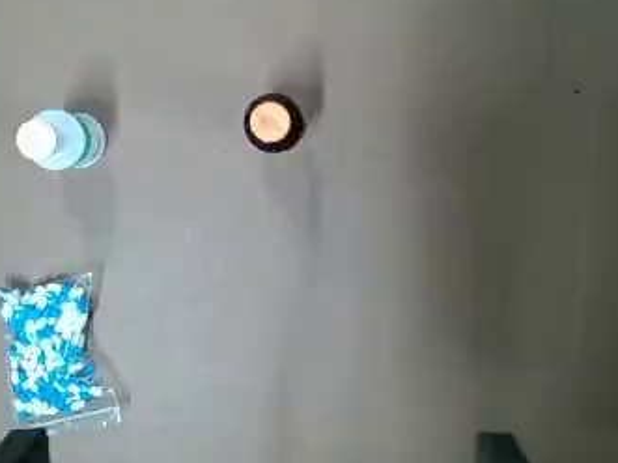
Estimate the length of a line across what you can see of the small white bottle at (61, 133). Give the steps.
Real size ≈ 4.7 cm
Edge pixels: (54, 171), (66, 110)
Apparent size = √((66 − 54)² + (171 − 110)²) = 62 px
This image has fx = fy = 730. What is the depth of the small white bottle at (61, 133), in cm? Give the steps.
Depth = focal length × real size ÷ apparent size = 730 × 4.7 ÷ 62 = 55.3 cm
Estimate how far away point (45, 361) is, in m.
0.621
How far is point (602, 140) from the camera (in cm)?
61.0
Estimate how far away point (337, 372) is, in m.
0.629
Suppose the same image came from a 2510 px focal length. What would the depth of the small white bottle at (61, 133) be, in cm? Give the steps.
Depth = focal length × real size ÷ apparent size = 2510 × 4.7 ÷ 62 = 190.3 cm
